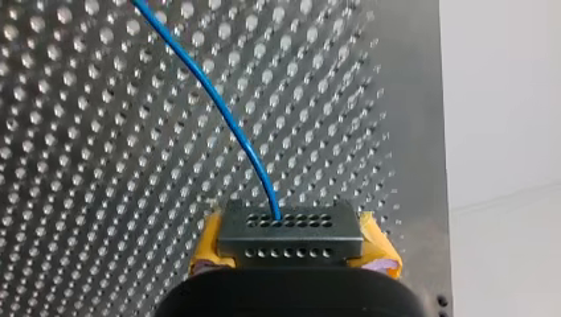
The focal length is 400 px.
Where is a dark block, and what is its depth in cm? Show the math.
Position in the image: (291, 227)
Endpoints: (217, 233), (360, 233)
Span in pixels = 360 - 217 = 143 px
Real span: about 4.1 cm
Depth = focal length * real span / span in pixels = 400 * 4.1 / 143 = 11.5 cm
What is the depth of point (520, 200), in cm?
39.3
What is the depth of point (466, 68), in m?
0.32
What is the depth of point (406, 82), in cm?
31.6
